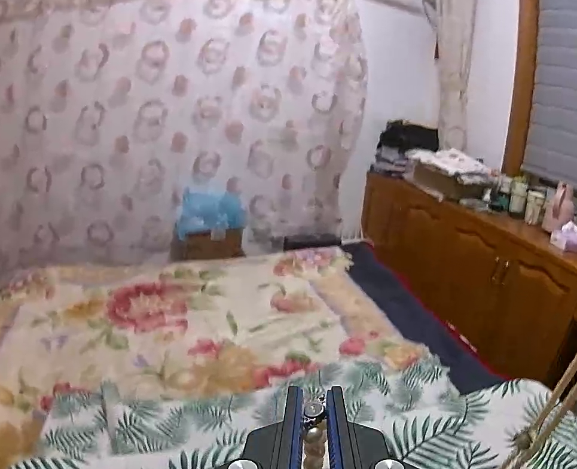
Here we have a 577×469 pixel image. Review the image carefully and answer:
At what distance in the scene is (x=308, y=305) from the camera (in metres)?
1.140

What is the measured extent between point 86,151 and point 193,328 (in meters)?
1.313

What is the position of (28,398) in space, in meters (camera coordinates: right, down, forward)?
(-0.604, 0.332, 0.622)

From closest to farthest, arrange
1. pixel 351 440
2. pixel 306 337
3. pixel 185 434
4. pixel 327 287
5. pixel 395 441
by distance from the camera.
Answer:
1. pixel 351 440
2. pixel 395 441
3. pixel 185 434
4. pixel 306 337
5. pixel 327 287

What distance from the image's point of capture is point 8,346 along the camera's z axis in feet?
2.457

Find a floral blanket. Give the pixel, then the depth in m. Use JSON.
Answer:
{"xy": [197, 318], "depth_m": 1.036}

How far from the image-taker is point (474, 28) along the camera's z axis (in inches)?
71.90

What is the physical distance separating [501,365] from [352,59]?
6.055 ft

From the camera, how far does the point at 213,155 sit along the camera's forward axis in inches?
78.69

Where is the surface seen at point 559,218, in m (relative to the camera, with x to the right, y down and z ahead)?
(1.164, -0.131, 1.286)

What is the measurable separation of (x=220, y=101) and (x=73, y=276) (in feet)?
3.950

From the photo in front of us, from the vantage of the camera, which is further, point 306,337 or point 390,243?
point 390,243

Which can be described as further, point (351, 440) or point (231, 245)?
point (231, 245)

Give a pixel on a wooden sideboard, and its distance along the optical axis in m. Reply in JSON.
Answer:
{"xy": [525, 264], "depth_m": 1.248}

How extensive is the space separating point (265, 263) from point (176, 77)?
1.162 m

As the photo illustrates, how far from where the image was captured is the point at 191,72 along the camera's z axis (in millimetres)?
1803

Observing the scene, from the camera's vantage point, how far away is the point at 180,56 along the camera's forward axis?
5.749 ft

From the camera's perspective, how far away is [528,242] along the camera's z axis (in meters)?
1.236

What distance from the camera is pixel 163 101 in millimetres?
1805
